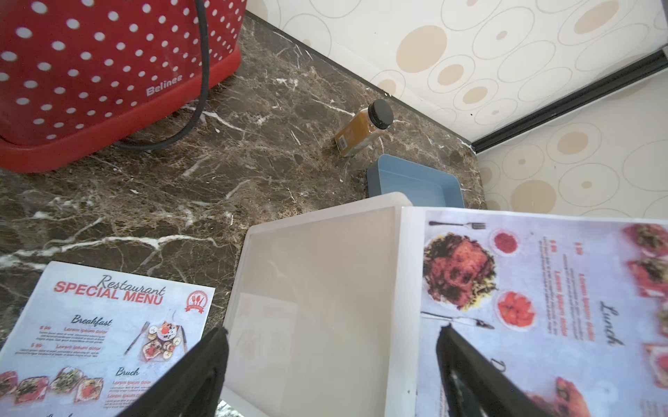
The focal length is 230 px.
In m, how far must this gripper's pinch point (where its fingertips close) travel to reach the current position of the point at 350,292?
0.076

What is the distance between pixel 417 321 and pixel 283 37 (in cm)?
48.2

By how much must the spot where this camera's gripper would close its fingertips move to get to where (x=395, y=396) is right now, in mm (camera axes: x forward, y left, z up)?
(33, -35, -46)

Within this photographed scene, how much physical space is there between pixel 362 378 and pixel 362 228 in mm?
92

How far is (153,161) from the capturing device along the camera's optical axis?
0.271m

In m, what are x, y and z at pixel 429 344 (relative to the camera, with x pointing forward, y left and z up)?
(0.128, -0.054, -0.070)

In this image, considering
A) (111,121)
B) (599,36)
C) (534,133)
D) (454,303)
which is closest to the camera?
(454,303)

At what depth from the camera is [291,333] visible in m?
0.194

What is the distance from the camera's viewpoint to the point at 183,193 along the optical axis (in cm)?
27.9

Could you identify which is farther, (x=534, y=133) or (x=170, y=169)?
(x=534, y=133)

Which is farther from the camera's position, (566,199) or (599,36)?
(566,199)

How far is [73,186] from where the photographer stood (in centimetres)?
22.8

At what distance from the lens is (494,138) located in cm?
75.9

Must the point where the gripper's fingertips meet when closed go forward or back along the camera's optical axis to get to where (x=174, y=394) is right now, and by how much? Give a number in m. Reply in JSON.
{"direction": "back", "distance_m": 0.031}

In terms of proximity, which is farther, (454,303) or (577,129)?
(577,129)

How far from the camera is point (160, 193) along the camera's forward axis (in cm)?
26.6

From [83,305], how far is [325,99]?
42.4 cm

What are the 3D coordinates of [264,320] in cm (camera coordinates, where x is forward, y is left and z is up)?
(22.2, 6.3, -9.9)

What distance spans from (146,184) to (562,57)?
83.0 centimetres

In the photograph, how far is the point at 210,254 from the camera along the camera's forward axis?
0.278 meters

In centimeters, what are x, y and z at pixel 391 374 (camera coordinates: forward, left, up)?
(13.3, -3.4, -8.9)

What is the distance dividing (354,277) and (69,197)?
0.281m

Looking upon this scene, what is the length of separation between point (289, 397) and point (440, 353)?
0.134m

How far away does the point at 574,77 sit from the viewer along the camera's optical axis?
1.887 feet

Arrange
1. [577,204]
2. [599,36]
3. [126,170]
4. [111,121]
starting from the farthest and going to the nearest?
[577,204]
[599,36]
[126,170]
[111,121]

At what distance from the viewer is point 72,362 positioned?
0.200 meters

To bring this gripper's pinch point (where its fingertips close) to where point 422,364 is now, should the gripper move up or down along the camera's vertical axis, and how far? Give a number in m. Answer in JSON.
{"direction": "down", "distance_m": 0.029}
